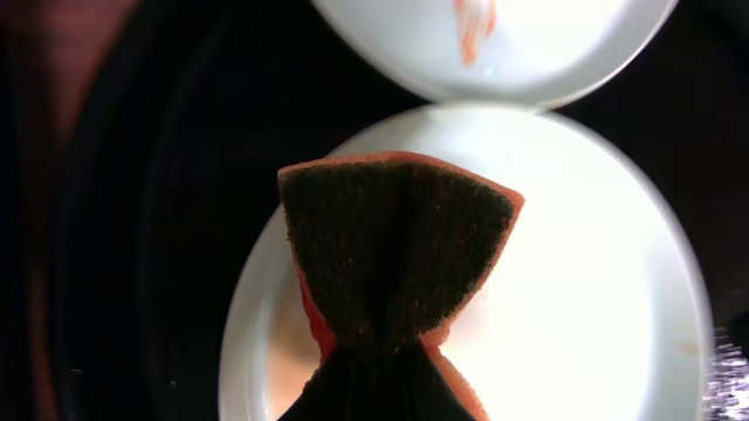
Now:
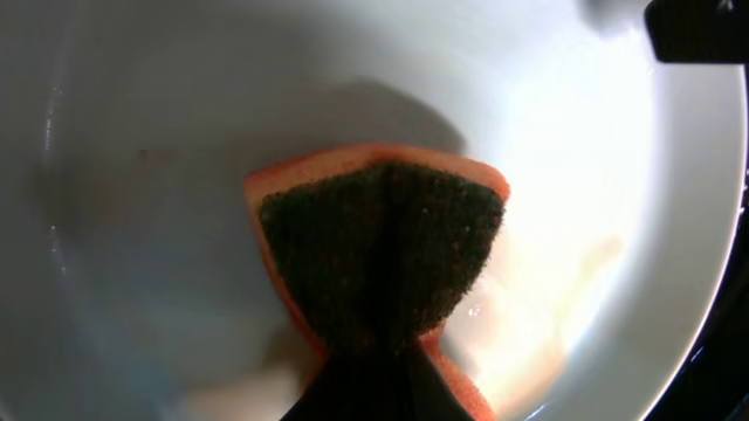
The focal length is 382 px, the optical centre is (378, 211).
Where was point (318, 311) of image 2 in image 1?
moved
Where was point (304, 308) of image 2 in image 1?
moved
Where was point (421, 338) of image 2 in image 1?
on the gripper
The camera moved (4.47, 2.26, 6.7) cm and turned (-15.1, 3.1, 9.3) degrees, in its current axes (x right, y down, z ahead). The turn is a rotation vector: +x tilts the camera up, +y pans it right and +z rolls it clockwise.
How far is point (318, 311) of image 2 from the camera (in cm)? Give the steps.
In image 1: it moved, so can't triangulate
Depth by eye: about 8.3 cm
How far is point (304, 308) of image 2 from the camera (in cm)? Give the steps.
In image 1: it moved, so can't triangulate
Depth by eye: about 8.4 cm
